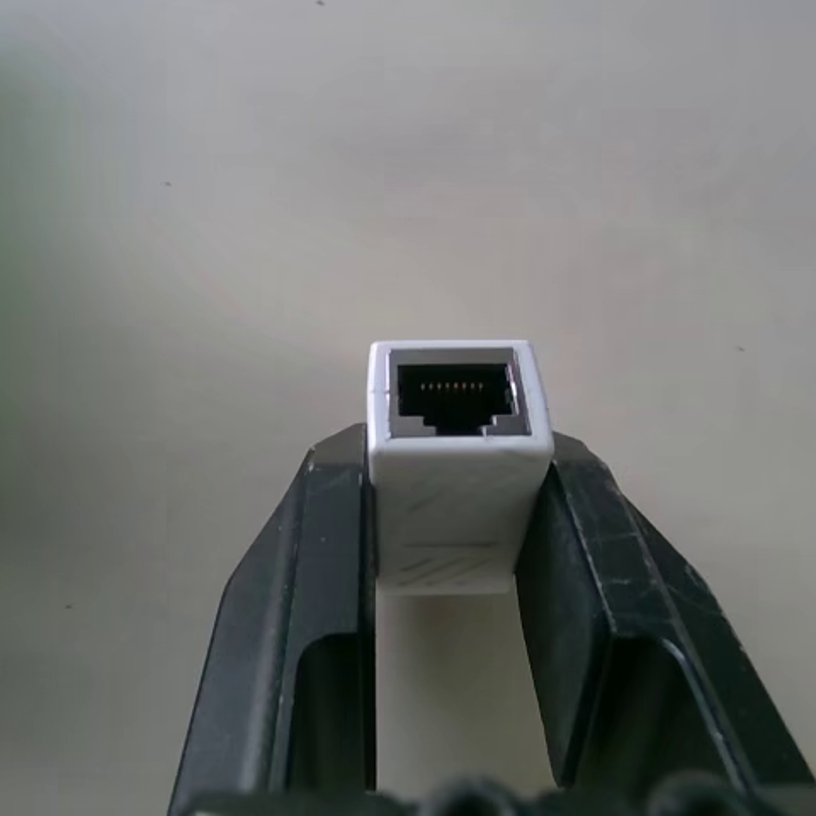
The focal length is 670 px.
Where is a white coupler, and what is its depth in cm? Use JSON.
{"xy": [456, 456], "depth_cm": 7.5}
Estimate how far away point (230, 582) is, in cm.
6.7
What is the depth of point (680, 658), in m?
0.059
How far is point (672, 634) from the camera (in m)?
0.060
